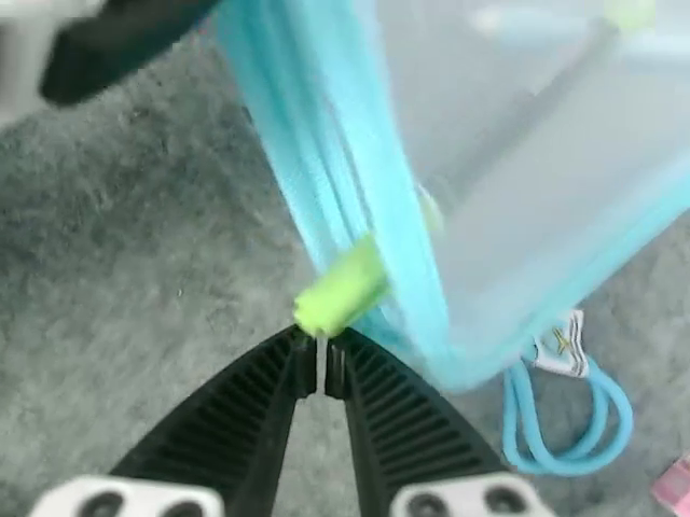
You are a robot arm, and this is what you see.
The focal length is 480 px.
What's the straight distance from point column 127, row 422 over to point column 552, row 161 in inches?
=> Looks like 7.9 in.
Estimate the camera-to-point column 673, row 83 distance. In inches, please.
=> Estimated at 8.0 in.
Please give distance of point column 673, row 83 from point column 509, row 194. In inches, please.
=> roughly 3.3 in
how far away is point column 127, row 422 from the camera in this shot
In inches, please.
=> I'd say 7.6 in.
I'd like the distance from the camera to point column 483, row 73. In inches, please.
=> About 7.6 in from the camera.
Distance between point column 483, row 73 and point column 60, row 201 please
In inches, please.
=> I get 6.6 in.
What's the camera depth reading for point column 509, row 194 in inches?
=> Around 7.9 in.
